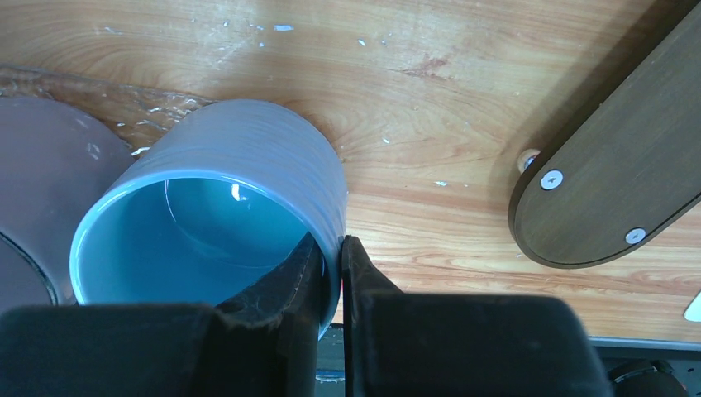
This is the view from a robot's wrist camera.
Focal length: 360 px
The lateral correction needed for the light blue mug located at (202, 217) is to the left.
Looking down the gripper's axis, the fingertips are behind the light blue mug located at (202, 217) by 1 inch.
